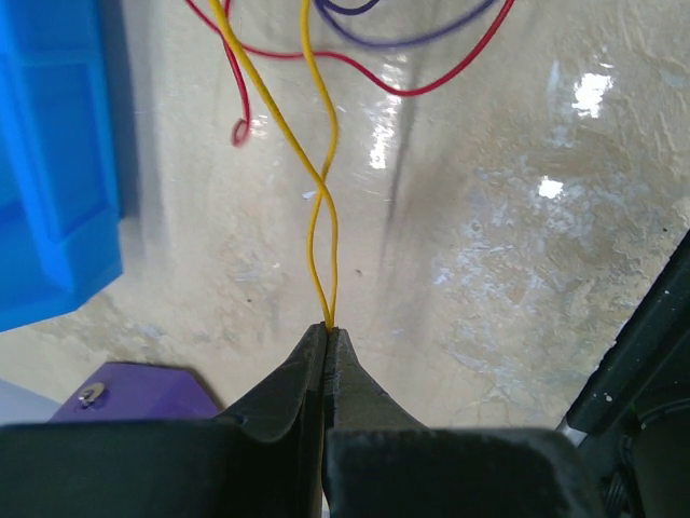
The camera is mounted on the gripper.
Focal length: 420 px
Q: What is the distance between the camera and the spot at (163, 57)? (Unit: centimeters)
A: Looks like 17.3cm.
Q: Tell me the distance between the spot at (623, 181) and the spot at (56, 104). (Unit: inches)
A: Around 8.0in.
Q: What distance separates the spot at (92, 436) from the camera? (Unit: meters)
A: I'd estimate 0.032m.
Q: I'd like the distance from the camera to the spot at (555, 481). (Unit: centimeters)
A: About 3.1cm.
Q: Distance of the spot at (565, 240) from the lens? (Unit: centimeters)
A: Looks like 16.2cm.
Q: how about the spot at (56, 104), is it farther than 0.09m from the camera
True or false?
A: true
